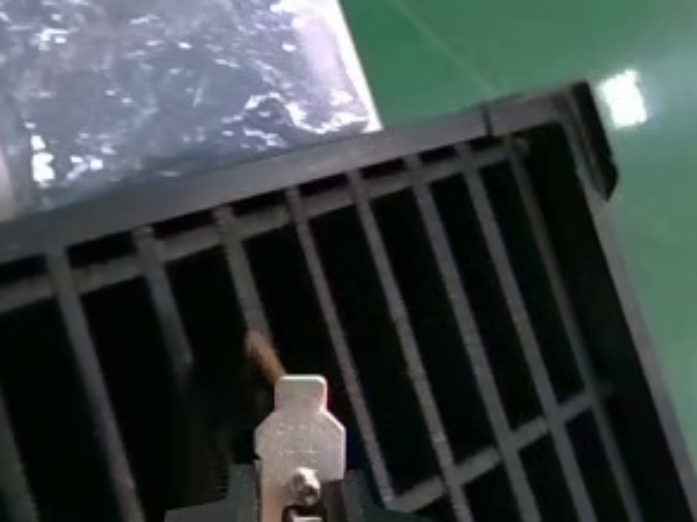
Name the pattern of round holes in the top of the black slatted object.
The openings are long slots, not round holes.
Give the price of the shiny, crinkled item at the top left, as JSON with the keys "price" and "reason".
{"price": null, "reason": "The photo doesn't show what it costs, so I can't tell."}
What's the distance to the surface at column 574, row 499 from the camera position? A rough figure will do.
0.50 metres
Say whether the surface at column 206, row 125 sits closer to the lens than the black container at column 77, row 363 does.
Nope
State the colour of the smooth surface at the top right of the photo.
Green.
